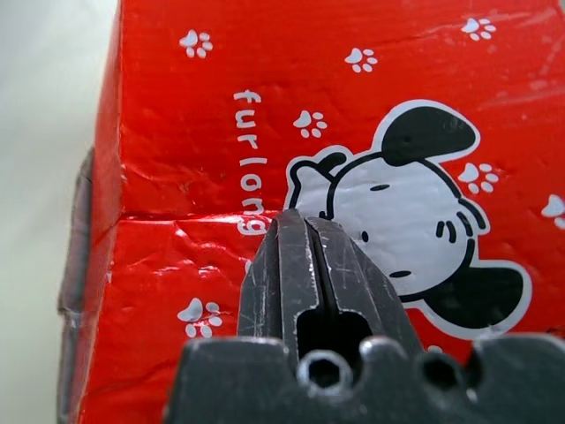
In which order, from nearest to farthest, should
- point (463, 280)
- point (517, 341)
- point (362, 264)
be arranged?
point (517, 341), point (362, 264), point (463, 280)

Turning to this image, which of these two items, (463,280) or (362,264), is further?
(463,280)

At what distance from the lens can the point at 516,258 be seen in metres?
0.099

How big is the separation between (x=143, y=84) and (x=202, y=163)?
0.036 meters

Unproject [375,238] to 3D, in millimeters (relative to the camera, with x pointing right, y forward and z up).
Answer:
(30, 107, -8)

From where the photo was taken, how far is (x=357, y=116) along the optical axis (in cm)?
11.6

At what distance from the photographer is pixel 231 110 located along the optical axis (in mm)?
119

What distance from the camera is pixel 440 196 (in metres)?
0.106

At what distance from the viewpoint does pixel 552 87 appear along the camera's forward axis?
4.51 inches

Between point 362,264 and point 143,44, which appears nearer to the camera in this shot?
point 362,264

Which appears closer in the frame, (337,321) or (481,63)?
(337,321)

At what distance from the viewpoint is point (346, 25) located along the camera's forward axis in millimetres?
122

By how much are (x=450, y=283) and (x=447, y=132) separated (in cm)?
4.8

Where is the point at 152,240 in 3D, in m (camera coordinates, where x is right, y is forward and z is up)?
(-0.039, 0.109, -0.009)

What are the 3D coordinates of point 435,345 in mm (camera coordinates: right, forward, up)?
(43, 93, -36)

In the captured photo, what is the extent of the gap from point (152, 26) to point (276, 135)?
0.060 meters

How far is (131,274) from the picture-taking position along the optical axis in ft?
0.346

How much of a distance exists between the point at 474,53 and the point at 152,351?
140 mm

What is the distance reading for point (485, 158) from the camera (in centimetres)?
10.8

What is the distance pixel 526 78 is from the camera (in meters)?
0.115

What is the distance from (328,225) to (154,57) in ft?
0.286

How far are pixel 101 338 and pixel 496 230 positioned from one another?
118 millimetres

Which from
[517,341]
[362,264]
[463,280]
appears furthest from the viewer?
[463,280]
